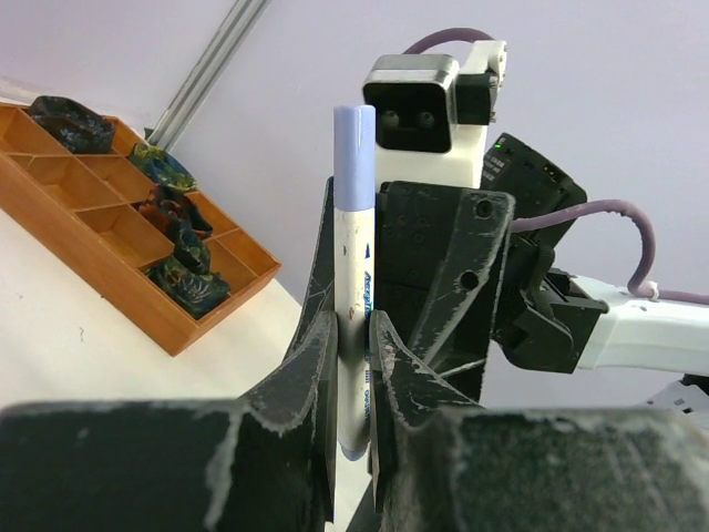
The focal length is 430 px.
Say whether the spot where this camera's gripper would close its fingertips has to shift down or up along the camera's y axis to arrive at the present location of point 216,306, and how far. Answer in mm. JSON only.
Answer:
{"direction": "down", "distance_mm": 27}

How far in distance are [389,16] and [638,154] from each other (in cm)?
44.8

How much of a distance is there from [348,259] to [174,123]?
2.705ft

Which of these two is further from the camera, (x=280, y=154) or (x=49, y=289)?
(x=280, y=154)

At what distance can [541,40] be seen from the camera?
653 millimetres

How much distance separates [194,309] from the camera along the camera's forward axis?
0.455 meters

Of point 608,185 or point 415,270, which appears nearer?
point 415,270

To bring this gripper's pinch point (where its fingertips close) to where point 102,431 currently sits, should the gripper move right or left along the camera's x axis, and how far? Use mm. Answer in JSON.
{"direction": "left", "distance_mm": 18}

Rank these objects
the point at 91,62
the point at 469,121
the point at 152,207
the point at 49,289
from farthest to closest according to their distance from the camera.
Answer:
the point at 91,62 > the point at 152,207 > the point at 49,289 > the point at 469,121

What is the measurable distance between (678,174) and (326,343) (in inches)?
28.07

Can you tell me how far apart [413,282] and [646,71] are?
2.086 ft

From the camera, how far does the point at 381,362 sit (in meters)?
0.098

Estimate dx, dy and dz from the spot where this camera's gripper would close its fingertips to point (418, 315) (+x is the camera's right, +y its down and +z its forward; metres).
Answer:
(0.030, 0.005, 0.058)

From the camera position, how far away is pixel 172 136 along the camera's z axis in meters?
0.841

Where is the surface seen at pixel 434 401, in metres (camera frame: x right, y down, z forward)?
(0.013, 0.024, 0.076)

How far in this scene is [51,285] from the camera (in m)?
0.408

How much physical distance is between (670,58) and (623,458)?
0.781 meters

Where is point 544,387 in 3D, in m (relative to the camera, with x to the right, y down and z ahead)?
(0.302, 0.201, 0.708)

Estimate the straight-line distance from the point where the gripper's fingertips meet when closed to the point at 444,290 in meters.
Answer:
0.047

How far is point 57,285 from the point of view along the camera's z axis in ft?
1.355

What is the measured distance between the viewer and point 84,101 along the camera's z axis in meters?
0.685

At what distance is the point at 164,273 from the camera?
18.01 inches

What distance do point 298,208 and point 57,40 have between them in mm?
419

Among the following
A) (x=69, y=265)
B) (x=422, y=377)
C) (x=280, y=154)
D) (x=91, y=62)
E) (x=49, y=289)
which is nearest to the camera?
(x=422, y=377)

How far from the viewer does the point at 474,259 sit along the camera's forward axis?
18.1 centimetres

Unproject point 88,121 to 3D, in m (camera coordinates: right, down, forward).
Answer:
(-0.357, -0.188, 0.558)
